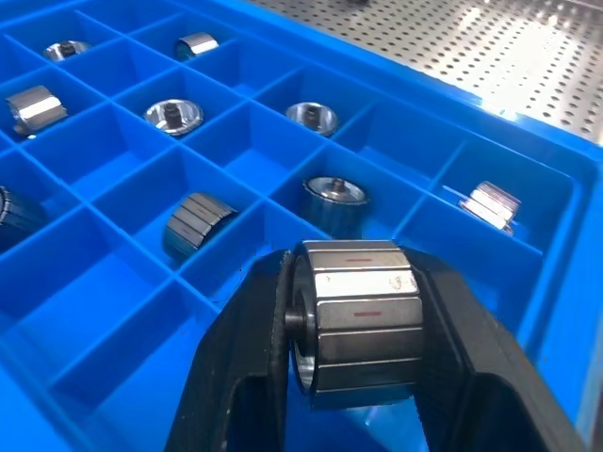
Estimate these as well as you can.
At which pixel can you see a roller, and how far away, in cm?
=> (359, 320), 7.0 centimetres
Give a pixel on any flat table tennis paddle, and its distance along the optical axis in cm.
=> I can't spot any flat table tennis paddle.
